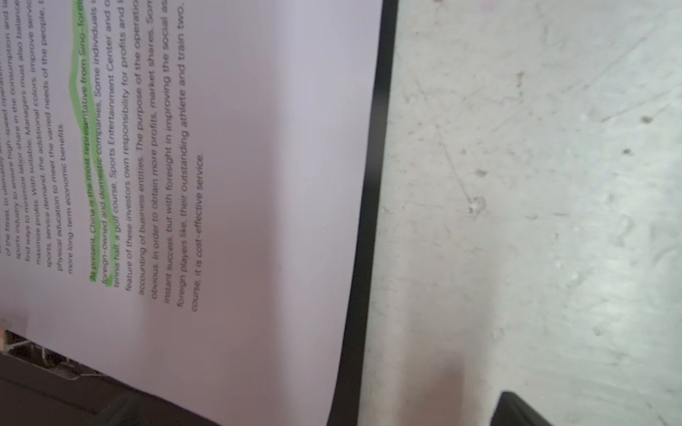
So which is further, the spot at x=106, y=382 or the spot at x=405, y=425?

The spot at x=106, y=382

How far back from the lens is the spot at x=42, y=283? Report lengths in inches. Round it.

6 in

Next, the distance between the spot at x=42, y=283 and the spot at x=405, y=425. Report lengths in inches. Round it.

7 in

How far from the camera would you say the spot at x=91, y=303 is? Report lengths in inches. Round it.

6 in

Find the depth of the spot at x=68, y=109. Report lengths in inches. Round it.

5 in

